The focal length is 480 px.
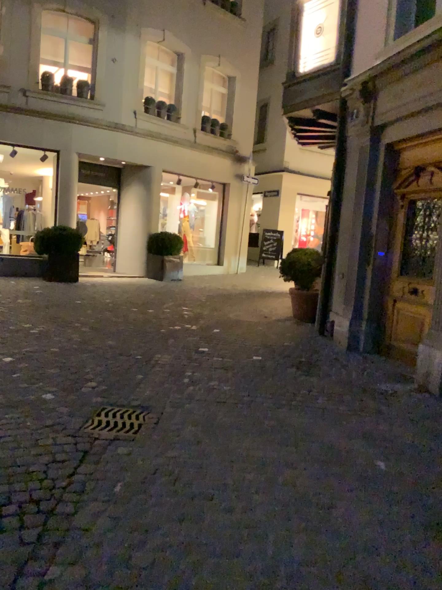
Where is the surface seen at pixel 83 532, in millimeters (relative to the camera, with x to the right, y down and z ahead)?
(-588, 1044, 2076)

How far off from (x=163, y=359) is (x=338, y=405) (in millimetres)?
1746

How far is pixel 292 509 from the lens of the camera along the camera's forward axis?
2318 millimetres

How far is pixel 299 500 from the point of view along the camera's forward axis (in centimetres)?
240

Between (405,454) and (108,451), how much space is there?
1.80 m

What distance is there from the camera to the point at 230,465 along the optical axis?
2.72 m

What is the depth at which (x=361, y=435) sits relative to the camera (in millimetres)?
3234

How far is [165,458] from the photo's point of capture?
2773 mm

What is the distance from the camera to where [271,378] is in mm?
4438

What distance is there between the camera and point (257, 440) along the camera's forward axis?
308 cm

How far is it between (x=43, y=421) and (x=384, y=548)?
2163 mm

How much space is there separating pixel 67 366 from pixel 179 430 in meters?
1.55

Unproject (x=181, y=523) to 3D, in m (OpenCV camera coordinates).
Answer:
(-0.17, 1.05, 2.16)

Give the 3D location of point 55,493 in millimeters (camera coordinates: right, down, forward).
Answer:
(-799, 991, 2346)

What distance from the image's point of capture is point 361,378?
15.2 ft

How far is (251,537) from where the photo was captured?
209 cm

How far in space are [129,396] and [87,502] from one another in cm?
148
